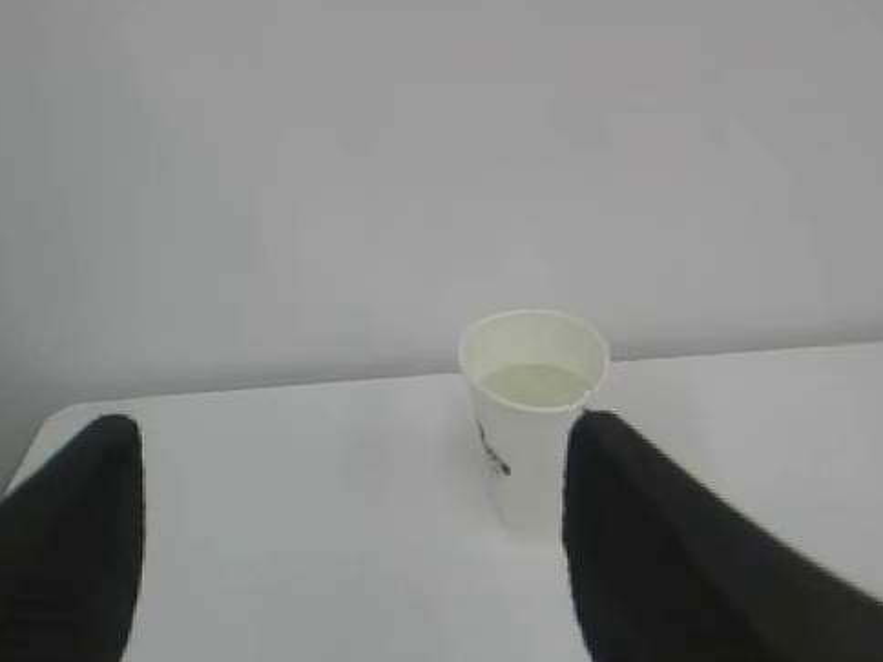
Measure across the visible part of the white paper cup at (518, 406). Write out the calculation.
Real span ≈ 11.4 cm
Edges: (492, 498), (546, 310)
Apparent span = √((546 − 492)² + (498 − 310)²) = 196 px
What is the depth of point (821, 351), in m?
0.616
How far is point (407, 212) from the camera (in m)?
0.613
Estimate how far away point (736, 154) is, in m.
0.575
